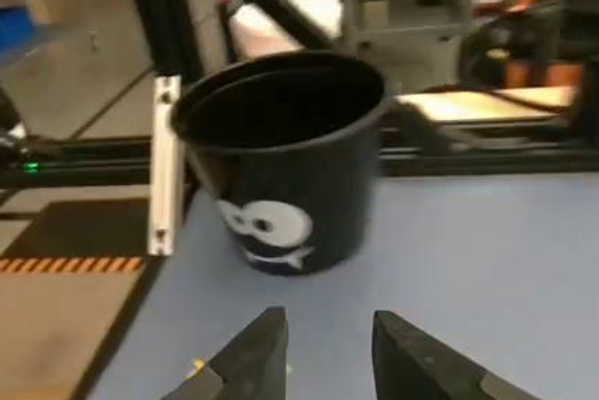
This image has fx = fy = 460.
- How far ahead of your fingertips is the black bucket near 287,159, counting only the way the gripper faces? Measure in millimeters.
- I'd say 165 millimeters.
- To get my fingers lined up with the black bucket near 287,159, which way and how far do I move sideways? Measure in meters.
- That's 0.013 meters to the left.
